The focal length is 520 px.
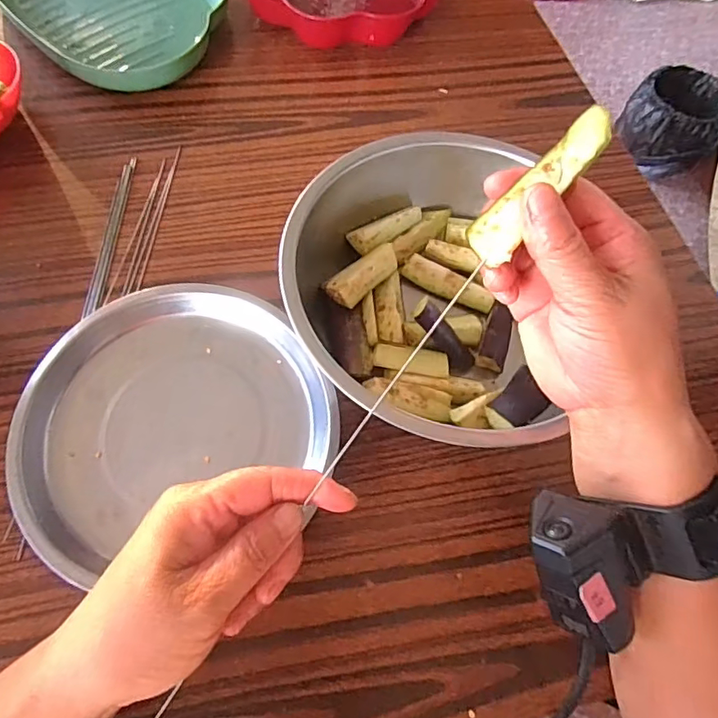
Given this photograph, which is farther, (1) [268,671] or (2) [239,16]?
(2) [239,16]

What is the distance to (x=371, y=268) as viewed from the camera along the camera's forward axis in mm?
349

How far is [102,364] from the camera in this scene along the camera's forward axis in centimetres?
33.3

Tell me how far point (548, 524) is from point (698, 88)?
156.6 cm

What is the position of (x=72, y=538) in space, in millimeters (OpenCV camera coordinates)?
(-160, 99, 291)

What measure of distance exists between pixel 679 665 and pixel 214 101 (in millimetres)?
499

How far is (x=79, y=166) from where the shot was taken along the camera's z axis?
40.6 centimetres

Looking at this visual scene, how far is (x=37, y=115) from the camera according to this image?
0.43m

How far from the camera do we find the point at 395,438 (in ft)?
1.12

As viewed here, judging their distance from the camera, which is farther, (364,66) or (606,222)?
(364,66)

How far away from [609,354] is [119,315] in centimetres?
28.9

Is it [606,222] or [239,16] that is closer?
[606,222]

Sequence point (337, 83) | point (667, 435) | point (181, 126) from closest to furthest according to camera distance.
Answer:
point (667, 435)
point (181, 126)
point (337, 83)

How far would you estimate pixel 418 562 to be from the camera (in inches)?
12.41

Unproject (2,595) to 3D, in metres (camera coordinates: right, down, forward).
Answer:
(-0.195, 0.129, 0.287)

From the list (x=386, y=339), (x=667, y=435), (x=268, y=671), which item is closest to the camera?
(x=667, y=435)

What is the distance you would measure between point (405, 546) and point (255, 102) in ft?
1.27

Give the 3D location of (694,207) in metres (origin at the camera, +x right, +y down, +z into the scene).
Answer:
(0.902, -0.411, 1.428)

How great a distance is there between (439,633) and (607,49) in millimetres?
2004

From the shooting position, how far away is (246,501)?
0.23 meters

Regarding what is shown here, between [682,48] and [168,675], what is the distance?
2.29 metres

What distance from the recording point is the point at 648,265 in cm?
22.1

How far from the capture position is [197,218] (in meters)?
0.40
